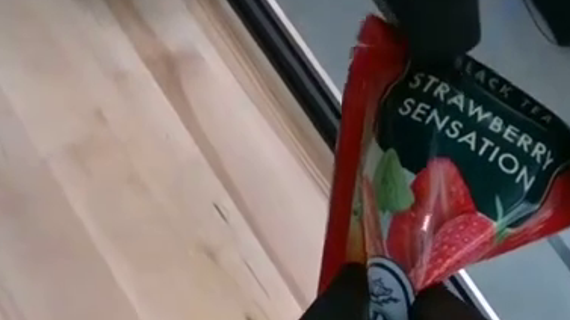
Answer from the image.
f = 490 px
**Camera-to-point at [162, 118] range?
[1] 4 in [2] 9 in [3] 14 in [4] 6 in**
[3] 14 in

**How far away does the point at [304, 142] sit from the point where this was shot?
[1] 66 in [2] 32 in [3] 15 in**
[3] 15 in

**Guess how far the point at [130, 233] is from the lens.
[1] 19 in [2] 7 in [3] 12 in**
[3] 12 in

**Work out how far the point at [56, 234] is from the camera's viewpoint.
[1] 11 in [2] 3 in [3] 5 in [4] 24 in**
[1] 11 in

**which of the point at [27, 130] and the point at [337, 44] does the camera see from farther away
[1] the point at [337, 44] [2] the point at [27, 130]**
[1] the point at [337, 44]

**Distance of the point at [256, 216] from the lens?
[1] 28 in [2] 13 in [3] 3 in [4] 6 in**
[2] 13 in

